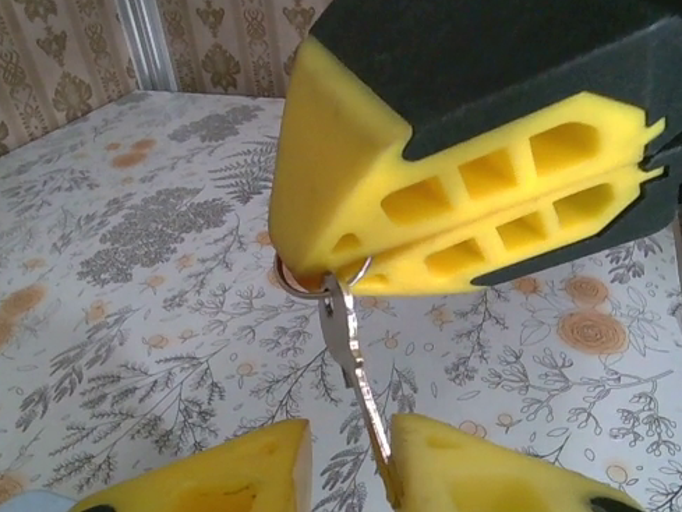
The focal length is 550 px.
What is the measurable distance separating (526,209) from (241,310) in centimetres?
30.1

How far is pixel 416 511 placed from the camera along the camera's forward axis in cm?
6.3

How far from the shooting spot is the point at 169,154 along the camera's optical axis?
0.60 metres

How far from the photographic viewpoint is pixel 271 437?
84 millimetres

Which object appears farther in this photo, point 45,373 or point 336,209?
point 45,373

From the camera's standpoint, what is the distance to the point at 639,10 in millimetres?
64

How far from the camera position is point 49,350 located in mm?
353

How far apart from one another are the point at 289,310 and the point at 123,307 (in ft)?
0.40

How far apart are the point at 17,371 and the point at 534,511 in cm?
35.8

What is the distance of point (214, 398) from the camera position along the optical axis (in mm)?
309

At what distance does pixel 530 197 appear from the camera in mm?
85

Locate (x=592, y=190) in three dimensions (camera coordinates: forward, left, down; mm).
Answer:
(90, -42, -11)

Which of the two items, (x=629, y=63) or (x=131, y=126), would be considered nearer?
(x=629, y=63)

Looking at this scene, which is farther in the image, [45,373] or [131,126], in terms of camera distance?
[131,126]

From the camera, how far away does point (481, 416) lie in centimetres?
28.4

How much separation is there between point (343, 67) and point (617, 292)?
1.076 ft

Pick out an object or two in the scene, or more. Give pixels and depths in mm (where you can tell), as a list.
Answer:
- key (356, 377)
- flowered worktop (99, 274): 422 mm

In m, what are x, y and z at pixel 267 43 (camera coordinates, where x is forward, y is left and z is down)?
(0.754, 0.104, -0.297)
